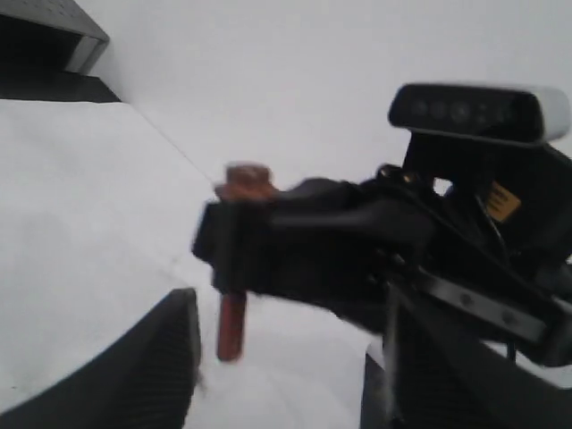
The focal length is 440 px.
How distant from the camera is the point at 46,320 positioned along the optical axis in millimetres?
347

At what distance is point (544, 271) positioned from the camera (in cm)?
20.3

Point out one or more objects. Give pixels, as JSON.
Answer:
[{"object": "bolt", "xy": [231, 326]}]

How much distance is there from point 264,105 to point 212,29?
0.448 feet

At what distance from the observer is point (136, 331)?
0.092 metres

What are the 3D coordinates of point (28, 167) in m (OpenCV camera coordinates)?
(-0.262, -0.028, 0.452)

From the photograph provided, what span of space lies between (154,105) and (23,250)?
0.378m

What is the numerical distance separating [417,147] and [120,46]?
0.623 m

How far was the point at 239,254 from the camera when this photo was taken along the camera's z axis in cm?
16.3

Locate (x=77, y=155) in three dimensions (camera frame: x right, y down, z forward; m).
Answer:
(-0.245, -0.046, 0.520)

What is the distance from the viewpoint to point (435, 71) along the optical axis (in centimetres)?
59.3

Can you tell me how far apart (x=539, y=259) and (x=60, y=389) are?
0.662 feet

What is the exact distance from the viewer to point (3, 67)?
549 millimetres

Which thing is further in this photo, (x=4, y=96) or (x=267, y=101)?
(x=267, y=101)

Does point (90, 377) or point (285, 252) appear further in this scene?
point (285, 252)

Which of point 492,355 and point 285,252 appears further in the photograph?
point 285,252

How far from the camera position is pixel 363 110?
0.623 m

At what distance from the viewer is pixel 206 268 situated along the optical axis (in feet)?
1.760
